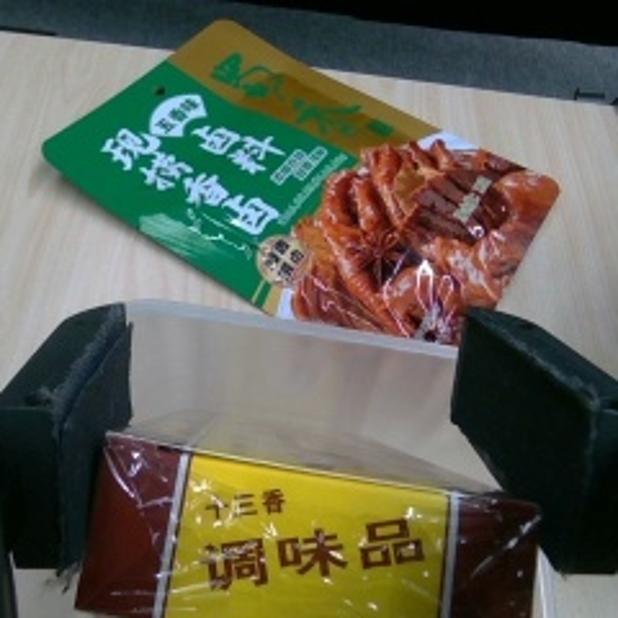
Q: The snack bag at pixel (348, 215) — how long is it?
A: It's about 0.227m long.
